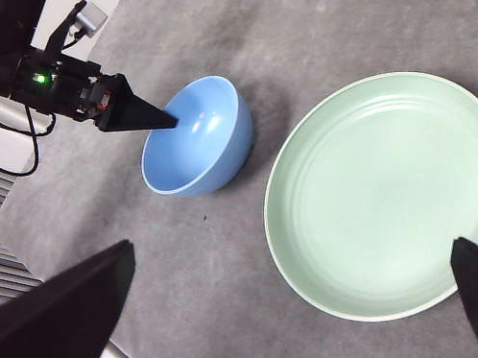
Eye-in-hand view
Where in the image can you see the blue bowl? Answer "n/a" if you can't see it.
(203, 145)
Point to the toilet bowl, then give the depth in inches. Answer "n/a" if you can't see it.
n/a
Give a pixel on a green plate, and its distance along the optical axis in inches. Answer "n/a" if you can't see it.
(390, 193), 13.4 in
